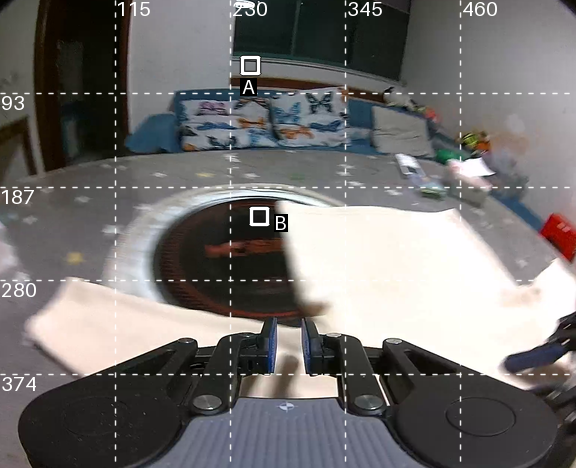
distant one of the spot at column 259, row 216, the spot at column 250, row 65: spot at column 250, row 65
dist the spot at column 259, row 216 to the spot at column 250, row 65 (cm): 239.2
